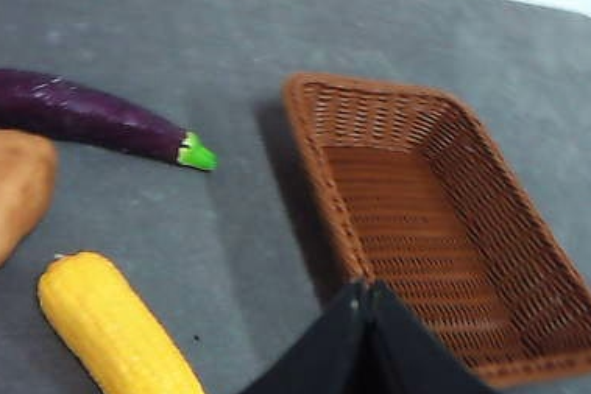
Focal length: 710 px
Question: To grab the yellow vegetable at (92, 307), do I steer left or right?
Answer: left

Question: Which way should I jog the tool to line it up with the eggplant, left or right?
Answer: left

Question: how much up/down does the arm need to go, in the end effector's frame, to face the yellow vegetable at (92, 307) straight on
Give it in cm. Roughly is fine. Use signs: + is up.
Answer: -13

